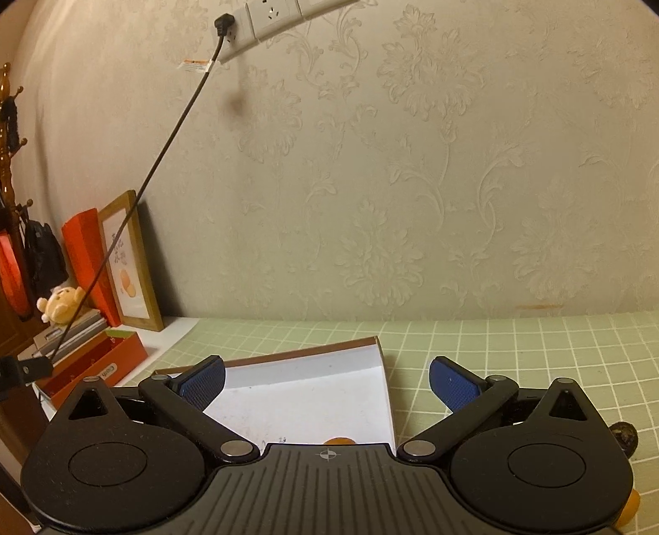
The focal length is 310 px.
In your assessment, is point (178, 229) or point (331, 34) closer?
point (331, 34)

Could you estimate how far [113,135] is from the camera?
630 millimetres

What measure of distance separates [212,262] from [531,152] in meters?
0.600

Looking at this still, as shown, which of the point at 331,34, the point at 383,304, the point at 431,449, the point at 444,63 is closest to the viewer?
the point at 431,449

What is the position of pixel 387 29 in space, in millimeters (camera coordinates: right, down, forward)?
(77, -323, 327)

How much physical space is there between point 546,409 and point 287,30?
0.527 meters

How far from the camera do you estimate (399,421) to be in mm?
281

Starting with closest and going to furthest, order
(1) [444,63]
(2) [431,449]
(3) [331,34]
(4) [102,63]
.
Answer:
(2) [431,449]
(1) [444,63]
(3) [331,34]
(4) [102,63]

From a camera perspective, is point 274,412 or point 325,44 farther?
point 325,44

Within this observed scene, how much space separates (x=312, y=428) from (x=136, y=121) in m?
0.734

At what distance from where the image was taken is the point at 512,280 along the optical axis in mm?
386

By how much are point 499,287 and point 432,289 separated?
0.335 ft

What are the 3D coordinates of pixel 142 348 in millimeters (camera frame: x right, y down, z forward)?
(-382, 161, 540)

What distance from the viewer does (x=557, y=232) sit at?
1.096 ft

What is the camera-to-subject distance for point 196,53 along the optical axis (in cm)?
44.9

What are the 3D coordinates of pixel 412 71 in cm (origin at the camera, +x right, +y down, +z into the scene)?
(10.8, -25.8, 34.1)

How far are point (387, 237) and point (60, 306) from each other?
96.7cm

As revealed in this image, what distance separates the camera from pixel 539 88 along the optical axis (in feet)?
0.911

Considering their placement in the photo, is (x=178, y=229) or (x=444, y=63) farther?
(x=178, y=229)

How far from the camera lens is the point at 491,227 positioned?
37.7cm

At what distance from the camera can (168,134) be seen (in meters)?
0.548

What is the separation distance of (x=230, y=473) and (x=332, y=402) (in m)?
0.306

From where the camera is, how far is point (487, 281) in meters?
0.404
